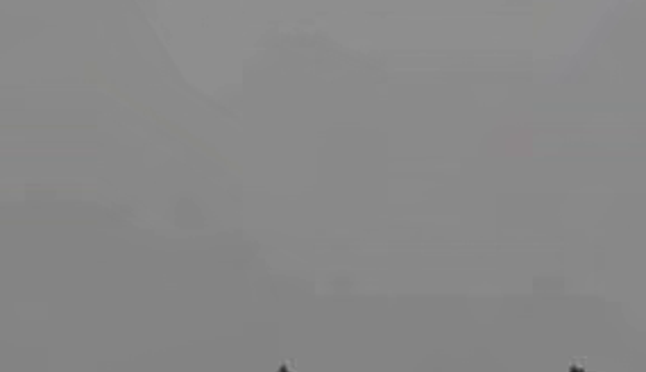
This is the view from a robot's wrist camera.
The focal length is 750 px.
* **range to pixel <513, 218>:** 75.4 cm
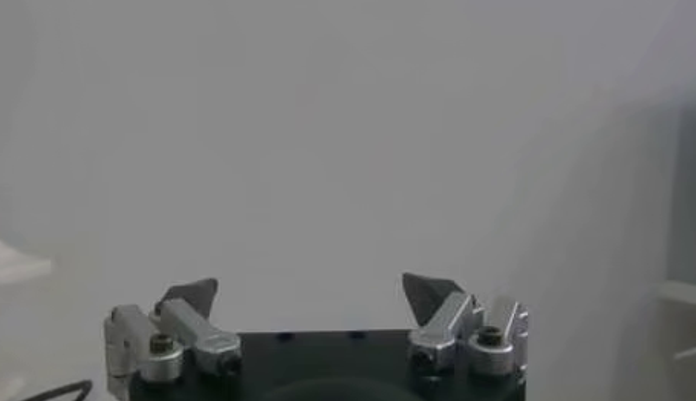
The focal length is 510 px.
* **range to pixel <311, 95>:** 57.6 cm
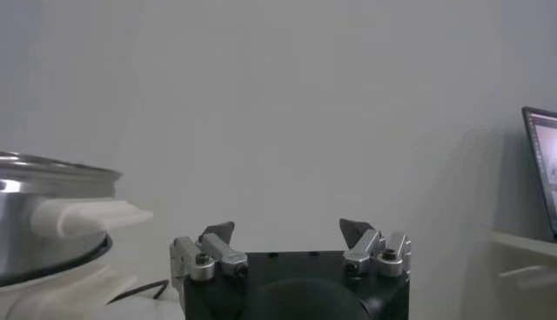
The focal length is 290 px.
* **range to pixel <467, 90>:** 62.5 cm
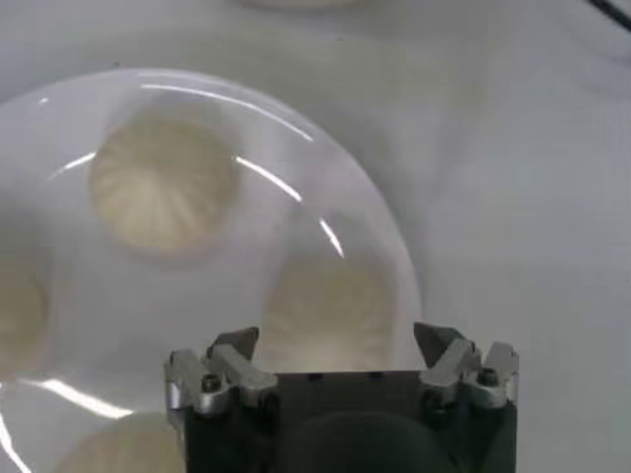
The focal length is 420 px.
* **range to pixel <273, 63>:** 29.5 cm
